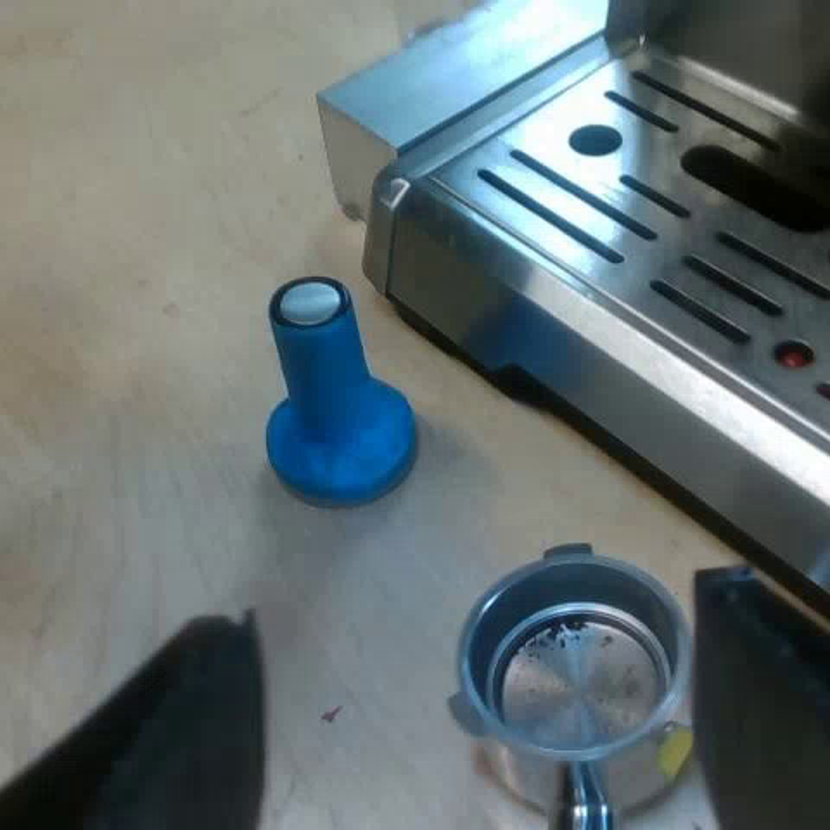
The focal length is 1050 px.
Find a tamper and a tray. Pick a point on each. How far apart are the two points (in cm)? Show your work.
Tamper: at (336, 407), depth ≈ 33.0 cm
Tray: at (720, 225), depth ≈ 34.1 cm
Offset across the image ≈ 13.6 cm
Depth offset = 34.1 − 33.0 = 1.1 cm
Total distance = √(offset across the image² + depth offset²) = √(13.6² + 1.1²) = 13.6 cm
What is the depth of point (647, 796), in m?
0.272
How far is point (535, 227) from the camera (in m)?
0.346
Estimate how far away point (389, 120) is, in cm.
40.0
